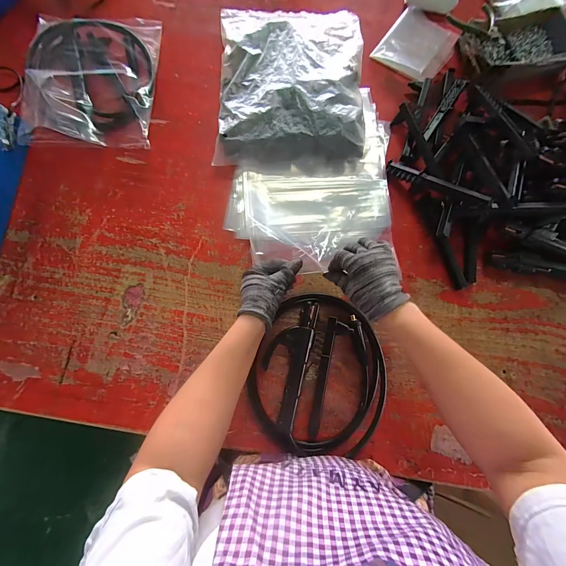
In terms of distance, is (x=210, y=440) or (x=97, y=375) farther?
(x=97, y=375)

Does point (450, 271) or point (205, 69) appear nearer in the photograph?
point (450, 271)

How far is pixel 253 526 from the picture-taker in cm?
22.6

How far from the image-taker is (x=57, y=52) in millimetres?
565

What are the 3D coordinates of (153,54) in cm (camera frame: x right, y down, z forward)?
(-27.1, -47.9, 57.7)

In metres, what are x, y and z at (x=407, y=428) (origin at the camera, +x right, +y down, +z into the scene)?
(0.197, 0.230, 0.447)

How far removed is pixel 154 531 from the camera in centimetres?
23.1

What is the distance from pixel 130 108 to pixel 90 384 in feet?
1.707

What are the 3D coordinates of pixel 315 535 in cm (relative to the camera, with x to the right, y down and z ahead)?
(2.6, 20.7, 23.0)

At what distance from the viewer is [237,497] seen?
0.833 ft

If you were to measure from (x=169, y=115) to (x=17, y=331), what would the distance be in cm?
48.1

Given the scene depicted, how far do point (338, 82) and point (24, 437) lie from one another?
69.56 inches

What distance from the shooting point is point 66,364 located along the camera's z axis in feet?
1.492

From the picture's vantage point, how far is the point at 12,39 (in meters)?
0.642

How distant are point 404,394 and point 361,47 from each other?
0.679 metres

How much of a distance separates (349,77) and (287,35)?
0.512 ft

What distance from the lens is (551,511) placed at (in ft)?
0.774

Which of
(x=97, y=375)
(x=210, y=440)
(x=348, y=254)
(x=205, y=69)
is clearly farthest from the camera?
(x=205, y=69)

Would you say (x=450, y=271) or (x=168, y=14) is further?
(x=168, y=14)

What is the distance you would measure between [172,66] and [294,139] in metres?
0.332

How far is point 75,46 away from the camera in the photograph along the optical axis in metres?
0.574

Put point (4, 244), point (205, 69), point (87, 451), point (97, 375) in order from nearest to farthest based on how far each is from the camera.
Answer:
1. point (97, 375)
2. point (4, 244)
3. point (205, 69)
4. point (87, 451)

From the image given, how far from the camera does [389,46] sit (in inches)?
23.53
